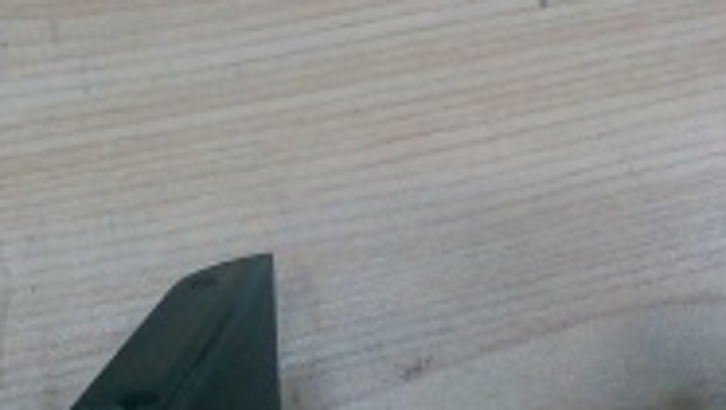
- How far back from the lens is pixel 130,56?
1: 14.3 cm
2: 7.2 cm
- 1: 14.3 cm
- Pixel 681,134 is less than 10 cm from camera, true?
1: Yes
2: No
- 2: No
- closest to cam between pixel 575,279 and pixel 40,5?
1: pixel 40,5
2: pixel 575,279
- 2: pixel 575,279
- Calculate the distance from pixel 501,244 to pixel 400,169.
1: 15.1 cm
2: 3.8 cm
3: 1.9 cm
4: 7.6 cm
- 3: 1.9 cm
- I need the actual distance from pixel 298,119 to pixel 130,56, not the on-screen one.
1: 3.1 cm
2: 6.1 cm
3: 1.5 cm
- 1: 3.1 cm
